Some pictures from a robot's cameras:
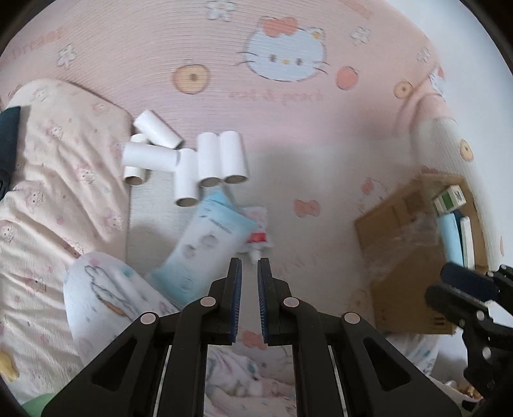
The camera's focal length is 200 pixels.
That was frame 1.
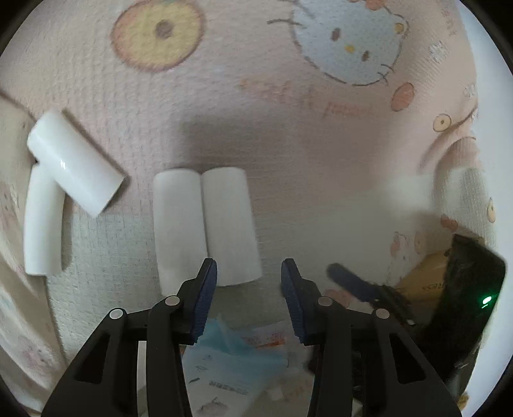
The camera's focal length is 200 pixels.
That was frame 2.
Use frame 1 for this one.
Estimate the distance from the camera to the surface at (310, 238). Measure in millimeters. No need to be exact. ~356 millimeters
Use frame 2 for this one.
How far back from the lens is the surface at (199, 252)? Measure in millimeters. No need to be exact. ~142 millimeters
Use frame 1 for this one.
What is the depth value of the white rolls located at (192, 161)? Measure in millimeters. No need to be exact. ~340 millimeters
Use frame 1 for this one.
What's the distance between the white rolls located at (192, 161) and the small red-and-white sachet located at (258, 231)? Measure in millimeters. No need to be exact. ~173 millimeters
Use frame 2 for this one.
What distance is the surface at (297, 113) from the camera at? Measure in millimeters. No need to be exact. ~192 millimeters
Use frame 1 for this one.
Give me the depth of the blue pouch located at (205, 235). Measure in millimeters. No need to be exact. ~285 millimeters
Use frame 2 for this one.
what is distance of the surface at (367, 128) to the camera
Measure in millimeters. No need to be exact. ~251 millimeters
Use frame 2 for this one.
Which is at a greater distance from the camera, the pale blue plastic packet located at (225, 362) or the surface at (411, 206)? the surface at (411, 206)
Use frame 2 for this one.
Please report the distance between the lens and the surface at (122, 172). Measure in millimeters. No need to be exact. ~148 millimeters
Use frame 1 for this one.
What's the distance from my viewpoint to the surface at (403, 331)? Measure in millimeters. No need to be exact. ~221 millimeters
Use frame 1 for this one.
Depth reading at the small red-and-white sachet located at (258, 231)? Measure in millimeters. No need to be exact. ~333 millimeters
